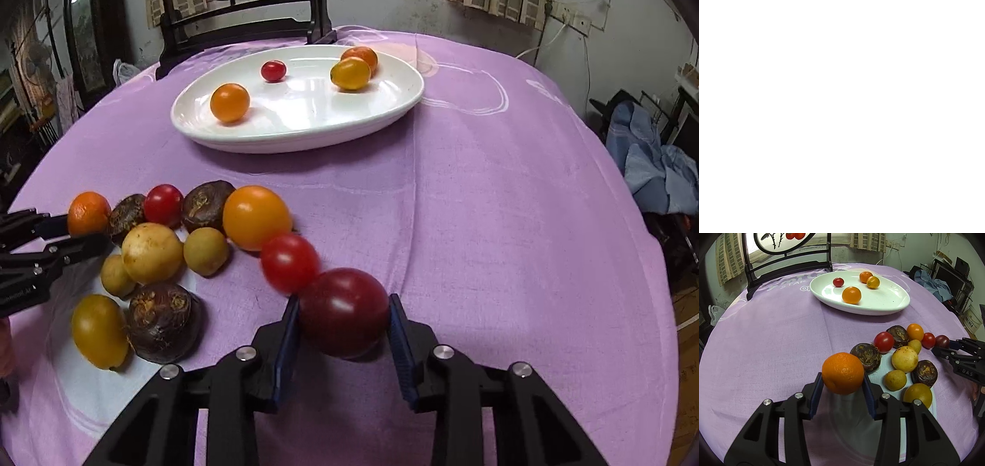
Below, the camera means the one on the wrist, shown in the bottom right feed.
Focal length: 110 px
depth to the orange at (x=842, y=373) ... 3.7 inches
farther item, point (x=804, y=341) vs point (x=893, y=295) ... Point (x=893, y=295)
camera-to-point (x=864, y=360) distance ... 5.0 inches
